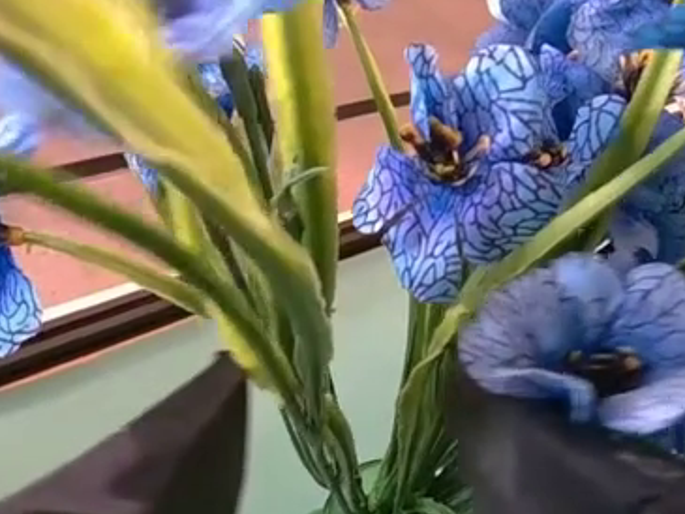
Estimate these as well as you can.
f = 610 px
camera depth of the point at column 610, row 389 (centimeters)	8.1
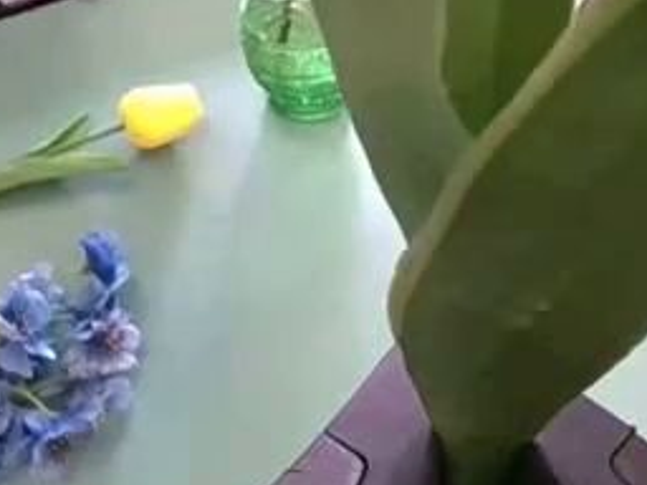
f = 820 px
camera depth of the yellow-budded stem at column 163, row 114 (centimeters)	47.3
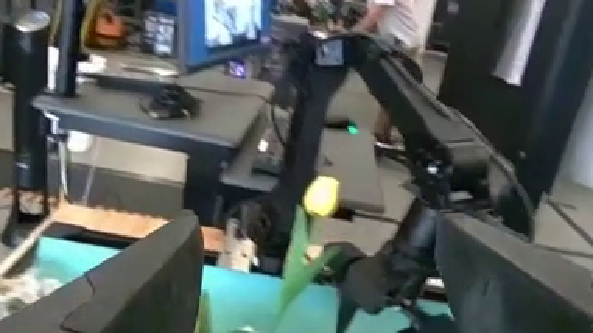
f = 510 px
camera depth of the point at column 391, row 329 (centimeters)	77.7
